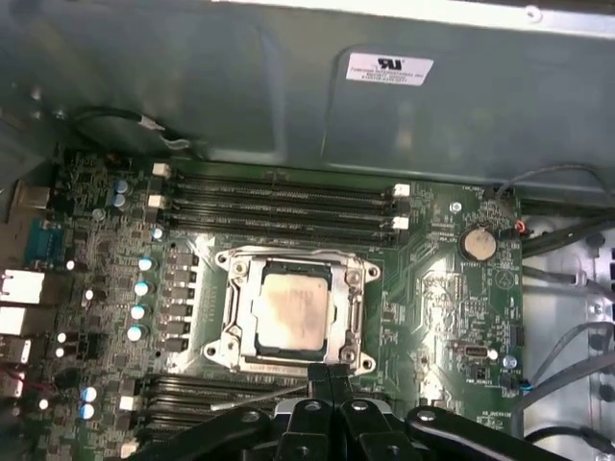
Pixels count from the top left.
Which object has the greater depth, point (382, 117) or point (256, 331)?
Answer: Point (256, 331).
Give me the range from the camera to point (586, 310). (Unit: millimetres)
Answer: Approx. 251 millimeters.
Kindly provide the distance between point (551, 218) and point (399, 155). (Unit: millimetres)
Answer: Approx. 129 millimeters.
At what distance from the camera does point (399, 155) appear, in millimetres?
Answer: Approx. 219 millimeters.
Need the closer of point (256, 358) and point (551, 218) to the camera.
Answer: Point (256, 358).
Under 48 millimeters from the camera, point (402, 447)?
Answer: No.
